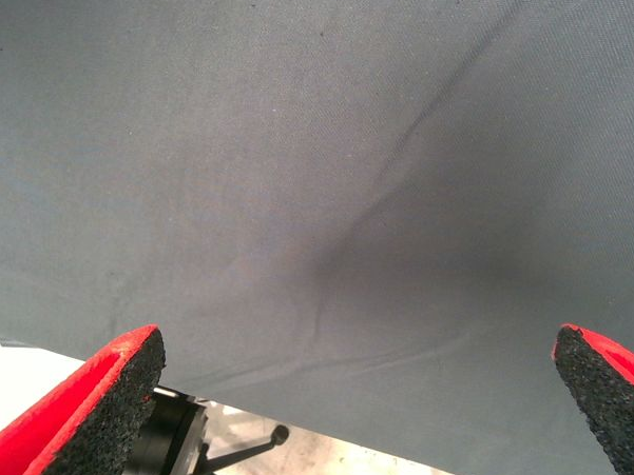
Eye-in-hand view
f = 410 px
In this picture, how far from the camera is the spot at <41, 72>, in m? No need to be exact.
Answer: The depth is 0.19 meters.
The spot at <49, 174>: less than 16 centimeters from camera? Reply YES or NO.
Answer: NO
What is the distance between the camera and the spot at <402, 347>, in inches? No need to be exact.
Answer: 9 inches or so.
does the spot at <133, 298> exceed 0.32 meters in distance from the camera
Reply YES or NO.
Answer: NO
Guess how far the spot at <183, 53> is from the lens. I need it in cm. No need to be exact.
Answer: Its depth is about 18 centimeters.
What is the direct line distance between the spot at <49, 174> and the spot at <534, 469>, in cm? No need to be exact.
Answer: Somewhere around 35 centimeters.
